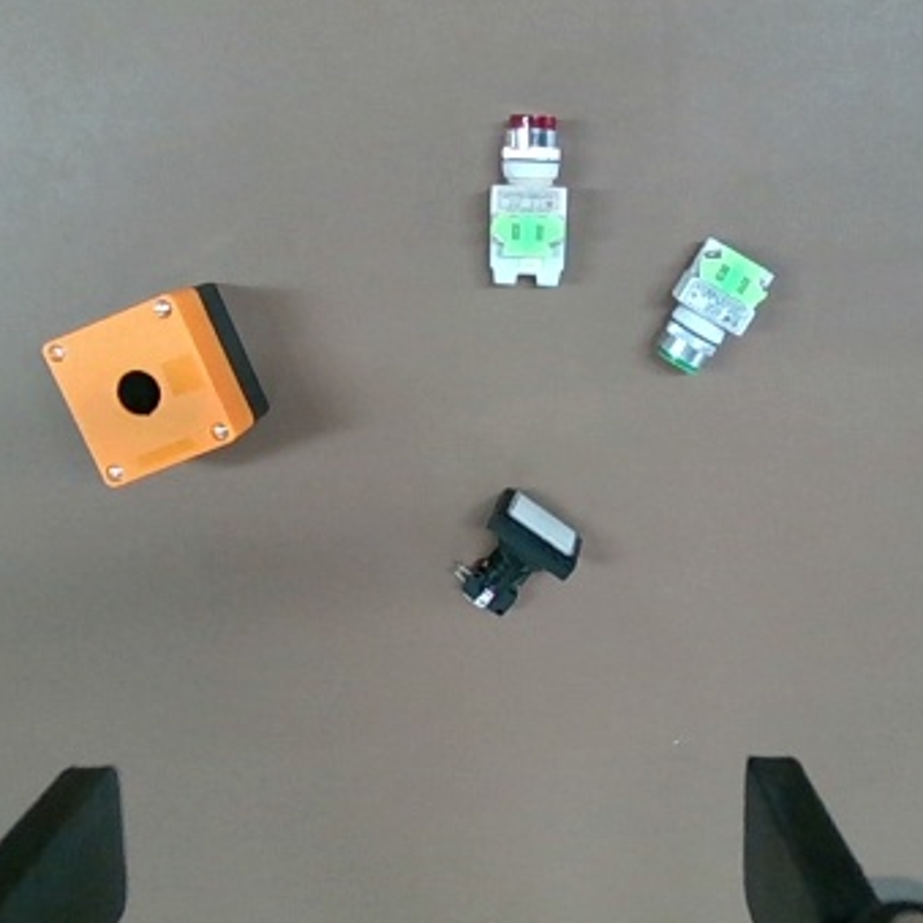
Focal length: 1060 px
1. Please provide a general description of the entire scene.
Four separate objects lie spread out on a plain brownish-grey surface, viewed from above. An orange box with a round hole is on the left, two push-button components with bright green patches are at the upper centre and right, and a black component with a pale rectangular face is near the centre. Two dark gripper fingers are visible at the bottom corners.
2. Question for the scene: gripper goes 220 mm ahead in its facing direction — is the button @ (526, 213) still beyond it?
yes
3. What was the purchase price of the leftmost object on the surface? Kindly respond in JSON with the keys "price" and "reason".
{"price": null, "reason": "The purchase price cannot be determined from the photo."}
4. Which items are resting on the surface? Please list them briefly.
Orange box, red-tipped push button, green-tipped push button, black rectangular button.
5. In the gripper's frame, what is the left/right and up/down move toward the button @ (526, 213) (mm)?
19 mm right, 116 mm up
